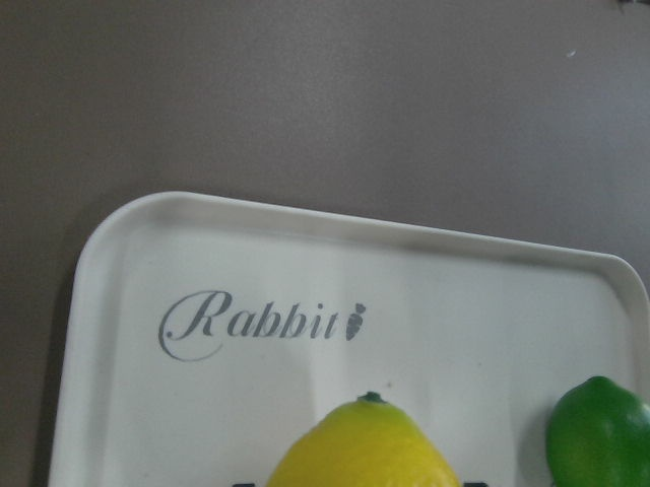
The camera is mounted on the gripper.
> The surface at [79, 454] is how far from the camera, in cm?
15.8 centimeters.
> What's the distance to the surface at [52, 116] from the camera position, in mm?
173 millimeters.
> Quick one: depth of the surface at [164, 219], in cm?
18.1 centimeters.
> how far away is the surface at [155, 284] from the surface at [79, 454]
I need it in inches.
2.4 inches.
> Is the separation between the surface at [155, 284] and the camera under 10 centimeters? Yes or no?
No.
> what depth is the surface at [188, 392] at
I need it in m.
0.178 meters.
